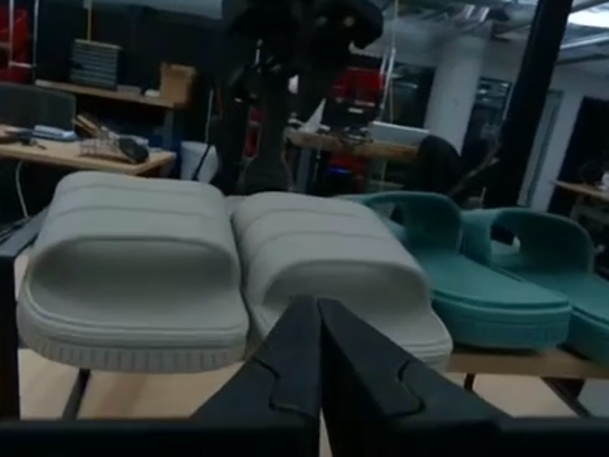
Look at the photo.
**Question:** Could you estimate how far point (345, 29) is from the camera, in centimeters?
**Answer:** 44.8 centimeters from the camera.

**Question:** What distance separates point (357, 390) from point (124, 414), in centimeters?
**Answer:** Best guess: 37.9 centimeters.

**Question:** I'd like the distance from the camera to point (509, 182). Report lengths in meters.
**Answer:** Depth: 0.744 meters.

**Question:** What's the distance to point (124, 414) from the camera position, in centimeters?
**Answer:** The camera is 39.0 centimeters from point (124, 414).

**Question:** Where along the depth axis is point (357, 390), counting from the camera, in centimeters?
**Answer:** 7.1 centimeters from the camera.

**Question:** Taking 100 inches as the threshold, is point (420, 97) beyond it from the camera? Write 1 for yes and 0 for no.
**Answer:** 1

